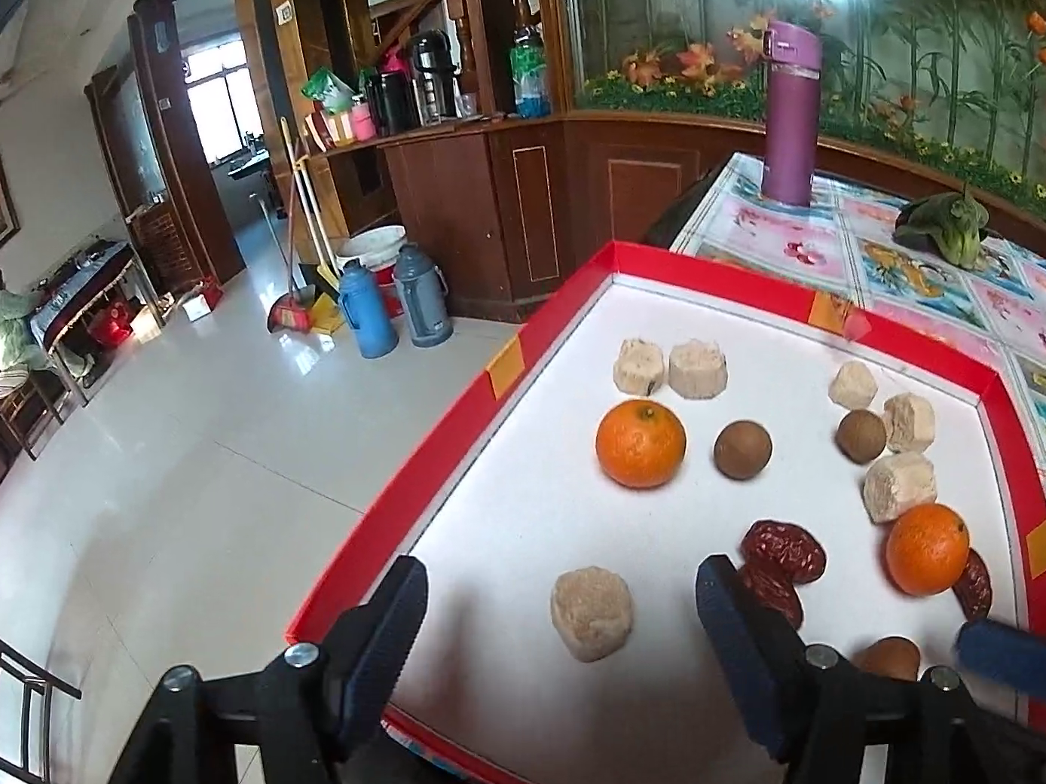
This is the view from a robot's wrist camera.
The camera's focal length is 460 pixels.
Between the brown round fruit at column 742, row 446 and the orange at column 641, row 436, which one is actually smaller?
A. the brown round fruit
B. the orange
A.
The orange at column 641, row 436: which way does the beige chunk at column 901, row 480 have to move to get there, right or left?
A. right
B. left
B.
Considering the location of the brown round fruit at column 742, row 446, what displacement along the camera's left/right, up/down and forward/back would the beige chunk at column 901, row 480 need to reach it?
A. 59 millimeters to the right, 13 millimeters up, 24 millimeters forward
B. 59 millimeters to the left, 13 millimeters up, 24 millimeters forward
B.
